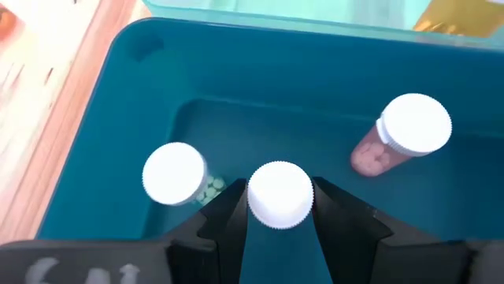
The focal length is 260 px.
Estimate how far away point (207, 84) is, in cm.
17.1
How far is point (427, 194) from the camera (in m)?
0.153
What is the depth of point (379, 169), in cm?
13.7
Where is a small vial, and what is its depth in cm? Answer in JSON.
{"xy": [410, 132], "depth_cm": 10.1}
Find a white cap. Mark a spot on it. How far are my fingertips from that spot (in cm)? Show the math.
Where the fingertips would meet: at (278, 189), depth ≈ 11.0 cm
White cap: at (280, 188), depth ≈ 9.2 cm
Forward = object depth - fingertip depth = 9.2 - 11.0 = -1.8 cm
Right of the fingertips ≈ -0.1 cm
Down from the fingertips ≈ -0.3 cm
Distance = √(forward² + right² + down²) = √((-1.8)² + (-0.1)² + (-0.3)²) = 1.8 cm
